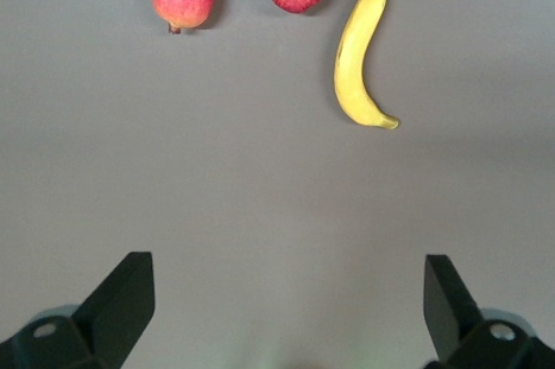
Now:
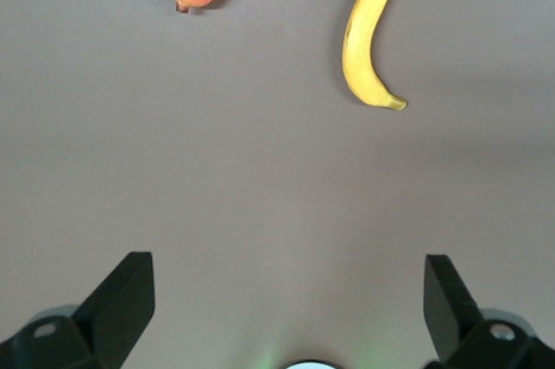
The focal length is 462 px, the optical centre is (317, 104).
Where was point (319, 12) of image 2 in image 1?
[311, 32]
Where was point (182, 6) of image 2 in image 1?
[174, 27]
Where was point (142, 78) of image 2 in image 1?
[135, 98]
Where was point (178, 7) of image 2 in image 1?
[171, 28]
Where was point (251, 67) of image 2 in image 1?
[244, 86]
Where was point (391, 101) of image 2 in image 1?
[383, 120]
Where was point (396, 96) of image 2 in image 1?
[388, 115]
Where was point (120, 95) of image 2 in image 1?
[113, 114]
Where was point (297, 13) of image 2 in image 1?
[289, 33]
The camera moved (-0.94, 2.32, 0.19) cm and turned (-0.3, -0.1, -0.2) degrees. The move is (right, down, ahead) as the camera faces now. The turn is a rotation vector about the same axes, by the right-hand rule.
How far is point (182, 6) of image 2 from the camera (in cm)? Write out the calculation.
In image 1: (174, 27)
Lens distortion: small
Without the rotation = (174, 27) rotated by (0.3, 0.1, 0.2) degrees = (175, 24)
Parallax in y = 24 − 6 = 18 px
Pixels from centre = 24 − 104 = -80 px
Depth = (focal length × move down − pixels from centre × move ahead) ÷ parallax = (462 × 2.32 − (-80) × 0.19) ÷ 18 = (1071.84 − (-15.2)) ÷ 18 = 1087.04 ÷ 18 = 60.4 cm
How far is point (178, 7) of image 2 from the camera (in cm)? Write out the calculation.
In image 1: (171, 28)
Lens distortion: small
Without the rotation = (171, 28) rotated by (0.3, 0.1, 0.2) degrees = (172, 25)
Parallax in y = 25 − 7 = 18 px
Pixels from centre = 25 − 104 = -79 px
Depth = (focal length × move down − pixels from centre × move ahead) ÷ parallax = (462 × 2.32 − (-79) × 0.19) ÷ 18 = (1071.84 − (-15.01)) ÷ 18 = 1086.85 ÷ 18 = 60.4 cm
